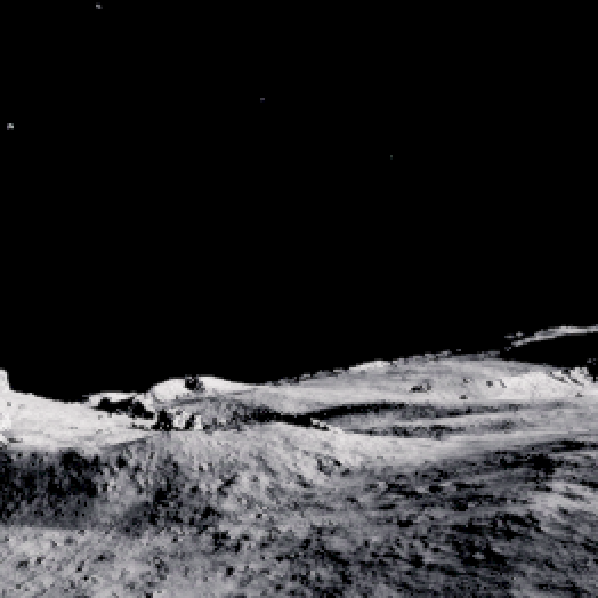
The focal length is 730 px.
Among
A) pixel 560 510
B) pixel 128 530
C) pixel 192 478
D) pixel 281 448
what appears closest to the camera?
pixel 560 510

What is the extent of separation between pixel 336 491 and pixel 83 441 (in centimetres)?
2508

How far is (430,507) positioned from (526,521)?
4.47 metres

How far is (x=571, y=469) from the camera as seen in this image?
19.8 meters

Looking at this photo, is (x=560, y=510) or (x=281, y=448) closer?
(x=560, y=510)

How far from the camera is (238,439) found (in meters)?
37.4

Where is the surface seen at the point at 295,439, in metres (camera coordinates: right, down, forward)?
(-0.06, 7.50, 37.16)

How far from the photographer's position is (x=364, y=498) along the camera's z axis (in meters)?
24.1

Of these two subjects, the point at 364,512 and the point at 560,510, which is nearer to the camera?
the point at 560,510

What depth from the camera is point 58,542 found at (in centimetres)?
2521

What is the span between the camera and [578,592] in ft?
38.2

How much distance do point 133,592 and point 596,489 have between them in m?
11.7

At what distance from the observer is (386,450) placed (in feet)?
116

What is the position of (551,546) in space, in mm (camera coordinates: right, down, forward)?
(5006, 4995, 13861)

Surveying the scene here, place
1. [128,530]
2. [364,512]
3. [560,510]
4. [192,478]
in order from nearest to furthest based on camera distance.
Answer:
[560,510]
[364,512]
[128,530]
[192,478]

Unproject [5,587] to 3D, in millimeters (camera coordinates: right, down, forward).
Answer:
(-8094, 8220, 20549)

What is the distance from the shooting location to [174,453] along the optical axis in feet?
111

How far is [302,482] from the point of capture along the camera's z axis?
29333mm

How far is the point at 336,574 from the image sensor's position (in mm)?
15801

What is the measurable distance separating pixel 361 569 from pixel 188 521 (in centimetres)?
1103

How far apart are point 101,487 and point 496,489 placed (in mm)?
17137

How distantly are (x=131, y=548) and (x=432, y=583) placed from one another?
12210 mm
